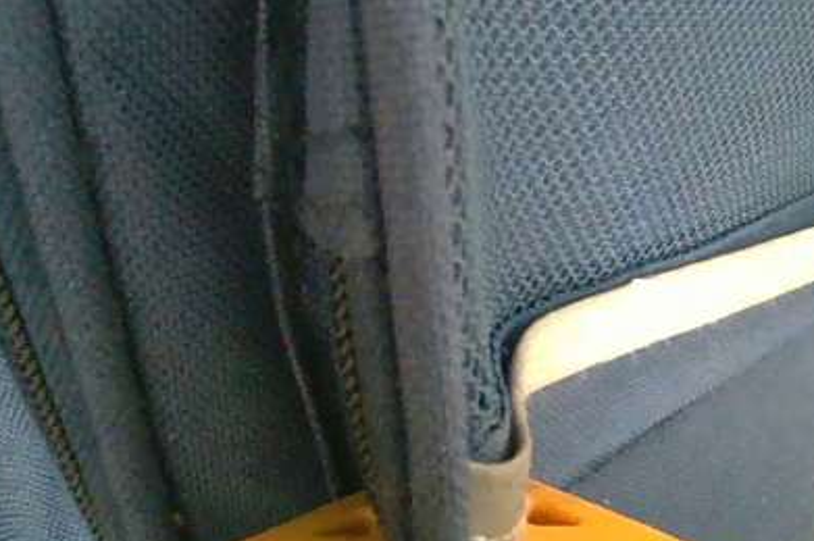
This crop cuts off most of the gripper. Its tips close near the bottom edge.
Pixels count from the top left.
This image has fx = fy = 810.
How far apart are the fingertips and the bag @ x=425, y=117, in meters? Distance is 0.055 meters.
